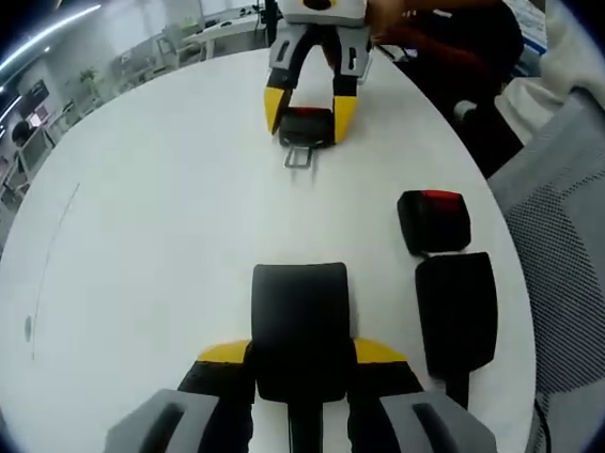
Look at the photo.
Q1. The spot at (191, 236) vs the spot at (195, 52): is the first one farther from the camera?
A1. Nope.

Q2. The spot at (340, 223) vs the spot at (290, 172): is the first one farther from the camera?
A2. Nope.

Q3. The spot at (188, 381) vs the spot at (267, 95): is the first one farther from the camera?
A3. Nope.

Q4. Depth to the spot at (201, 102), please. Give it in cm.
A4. 29.3 centimetres.

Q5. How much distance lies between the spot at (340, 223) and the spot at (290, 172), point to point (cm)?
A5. 6.7 centimetres.

